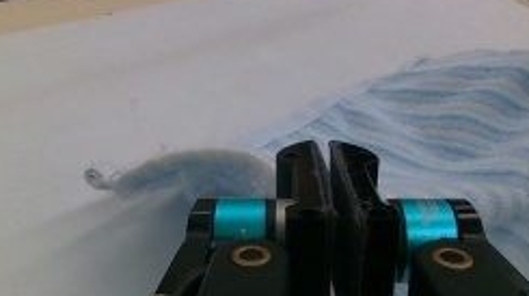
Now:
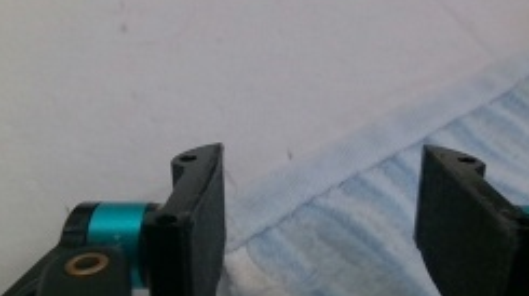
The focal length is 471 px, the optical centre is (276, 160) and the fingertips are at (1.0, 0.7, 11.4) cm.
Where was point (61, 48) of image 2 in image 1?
[51, 206]
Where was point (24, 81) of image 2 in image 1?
[27, 237]
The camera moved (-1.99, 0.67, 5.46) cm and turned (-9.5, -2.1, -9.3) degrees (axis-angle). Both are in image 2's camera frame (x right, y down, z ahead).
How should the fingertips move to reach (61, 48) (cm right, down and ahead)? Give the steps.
In image 1: (51, 206)
Lens distortion: small
Without the rotation = (51, 206) rotated by (9.5, 2.1, 9.3) degrees = (73, 93)
Disparity in y = 93 - 48 = 45 px
Pixels from centre = 93 - 160 = -67 px
Depth = (focal length * move down - pixels from centre * move ahead) / disparity = (471 * 0.67 - (-67) * 5.46) / 45 = (315.57 - (-365.82)) / 45 = 681.39 / 45 = 15.1 cm
Right of the camera = (x - centre x) * depth / focal length = (61 - 276) * 15.1 / 471 = -6.9 cm
Down from the camera = (y - centre y) * depth / focal length = (48 - 160) * 15.1 / 471 = -3.6 cm
From the fingertips = (right, down, depth) - fingertips = (-6.9, -3.6, 15.1) - (1.0, 0.7, 11.4) = (-7.9, -4.3, 3.7) cm
Is that point where the fingertips would close? no
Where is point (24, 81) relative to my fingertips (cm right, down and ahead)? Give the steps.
In image 1: (27, 237)
Lens distortion: small
Without the rotation = (27, 237) rotated by (9.5, 2.1, 9.3) degrees = (47, 119)
Disparity in y = 119 - 81 = 38 px
Pixels from centre = 119 - 160 = -41 px
Depth = (focal length * move down - pixels from centre * move ahead) / disparity = (471 * 0.67 - (-41) * 5.46) / 38 = (315.57 - (-223.86)) / 38 = 539.43 / 38 = 14.2 cm
Right of the camera = (x - centre x) * depth / focal length = (24 - 276) * 14.2 / 471 = -7.6 cm
Down from the camera = (y - centre y) * depth / focal length = (81 - 160) * 14.2 / 471 = -2.4 cm
From the fingertips = (right, down, depth) - fingertips = (-7.6, -2.4, 14.2) - (1.0, 0.7, 11.4) = (-8.6, -3.1, 2.8) cm
Is that point where the fingertips would close? no
